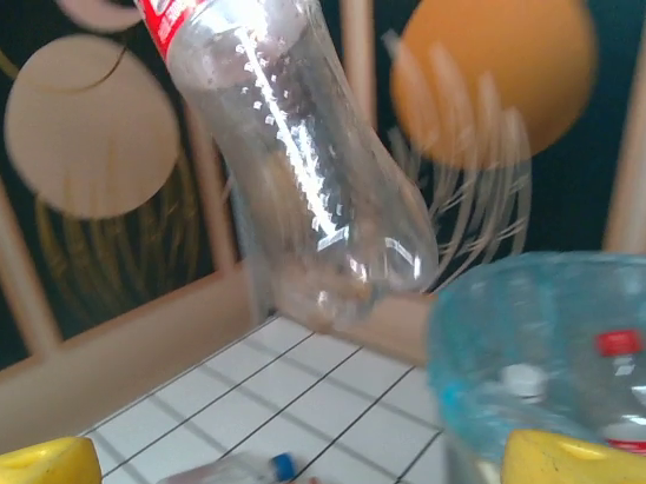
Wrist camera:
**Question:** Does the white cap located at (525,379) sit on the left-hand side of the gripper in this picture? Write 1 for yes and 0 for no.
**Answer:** 0

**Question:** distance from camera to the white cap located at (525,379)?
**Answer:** 36 cm

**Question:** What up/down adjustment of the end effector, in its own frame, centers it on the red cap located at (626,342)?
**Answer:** down by 13 cm

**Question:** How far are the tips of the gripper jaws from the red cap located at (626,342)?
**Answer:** 39 cm

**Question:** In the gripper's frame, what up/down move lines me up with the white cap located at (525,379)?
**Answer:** down by 16 cm

